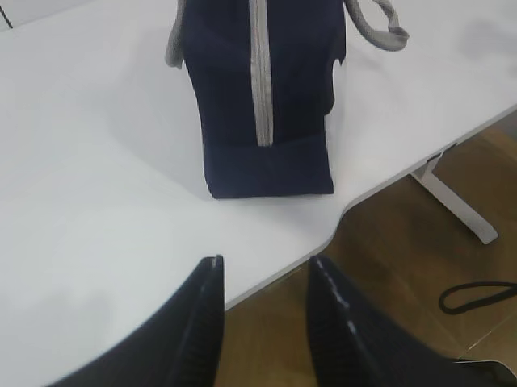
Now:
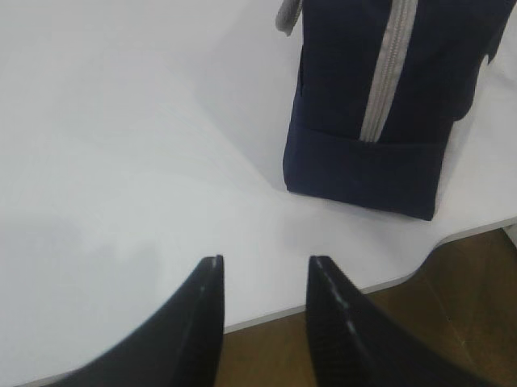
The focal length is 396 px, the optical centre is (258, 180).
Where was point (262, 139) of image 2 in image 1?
[181, 159]
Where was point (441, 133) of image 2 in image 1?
[317, 127]
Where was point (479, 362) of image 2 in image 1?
[420, 294]
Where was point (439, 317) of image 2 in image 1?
[379, 266]
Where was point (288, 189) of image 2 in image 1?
[215, 198]
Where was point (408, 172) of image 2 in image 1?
[303, 161]
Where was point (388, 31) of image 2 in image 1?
[252, 63]
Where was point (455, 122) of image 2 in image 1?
[325, 116]
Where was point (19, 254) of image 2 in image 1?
out of view
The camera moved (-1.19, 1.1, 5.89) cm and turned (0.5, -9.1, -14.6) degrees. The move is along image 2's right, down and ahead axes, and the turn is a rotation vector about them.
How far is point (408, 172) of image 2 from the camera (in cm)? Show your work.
Match in image 1: (303, 161)
Lens distortion: small
With the camera's turn undone = (303, 161) rotated by (-0.5, 9.1, 14.6) degrees = (371, 184)
Disparity in x = 371 - 408 = -37 px
Pixels from centre = 371 - 258 = 113 px
Depth = (focal length * move right - pixels from centre * move ahead) / disparity = (396 * (-1.19) - 113 * 5.89) / (-37) = (-471.24 - 665.57) / (-37) = -1136.81 / (-37) = 30.7 cm
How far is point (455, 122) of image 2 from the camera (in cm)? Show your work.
Match in image 1: (325, 116)
Lens distortion: small
With the camera's turn undone = (325, 116) rotated by (-0.5, 9.1, 14.6) degrees = (406, 145)
Disparity in x = 406 - 455 = -49 px
Pixels from centre = 406 - 258 = 148 px
Depth = (focal length * move right - pixels from centre * move ahead) / disparity = (396 * (-1.19) - 148 * 5.89) / (-49) = (-471.24 - 871.72) / (-49) = -1342.96 / (-49) = 27.4 cm
